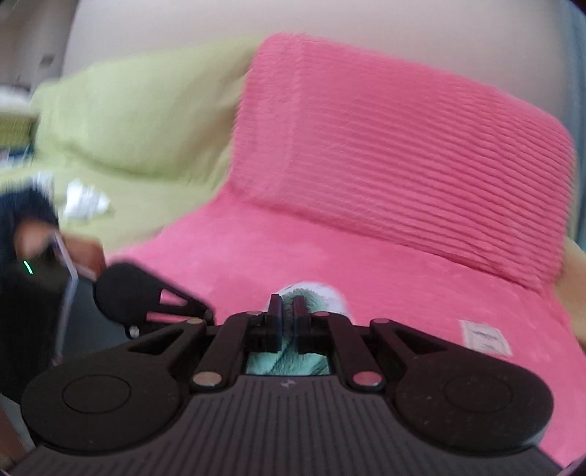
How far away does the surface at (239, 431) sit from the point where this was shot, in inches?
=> 1.7
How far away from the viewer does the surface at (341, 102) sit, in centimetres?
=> 54.1
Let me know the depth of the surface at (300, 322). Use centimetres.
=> 9.7
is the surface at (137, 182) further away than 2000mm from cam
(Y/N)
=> N
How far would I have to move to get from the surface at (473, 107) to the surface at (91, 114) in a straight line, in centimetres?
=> 131.1
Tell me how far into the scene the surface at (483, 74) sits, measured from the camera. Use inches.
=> 20.9
